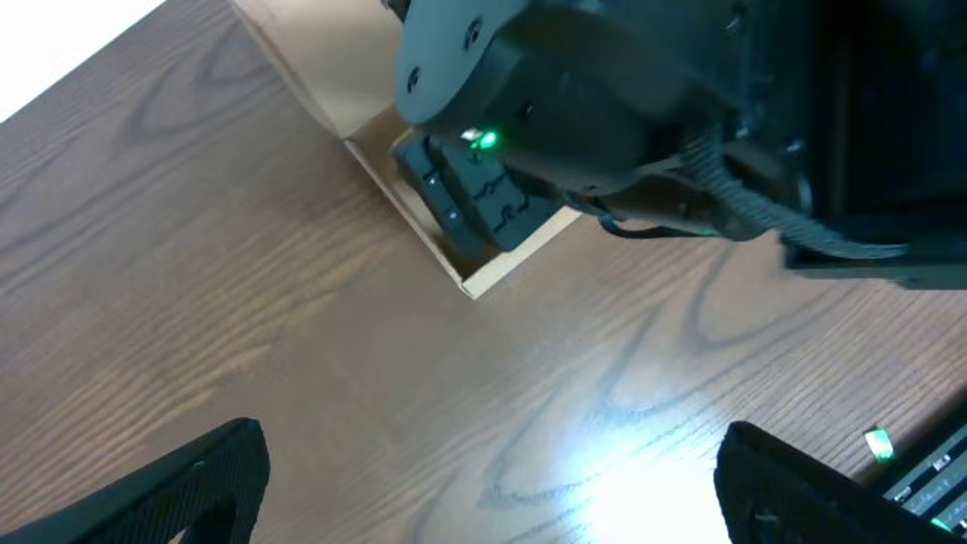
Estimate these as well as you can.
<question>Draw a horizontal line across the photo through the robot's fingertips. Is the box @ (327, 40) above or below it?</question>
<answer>above</answer>
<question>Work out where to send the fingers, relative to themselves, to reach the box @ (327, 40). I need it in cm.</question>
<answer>left: 12.0 / up: 6.8 / forward: 33.4</answer>
